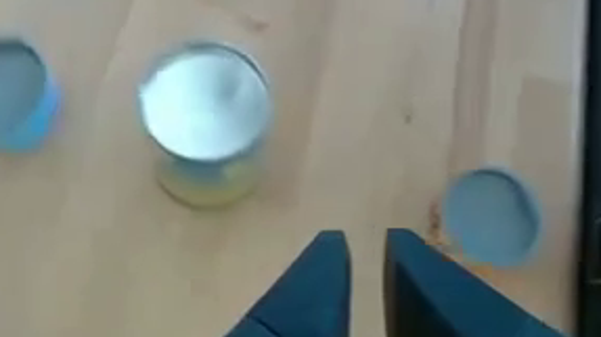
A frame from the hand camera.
Q1. If this photo were flipped top-to-bottom, on which side of centre would the blue cup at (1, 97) be: left or right?
A1. left

Q2. In standard image coordinates, is the x value of the blue cup less than half the image width?
A2. yes

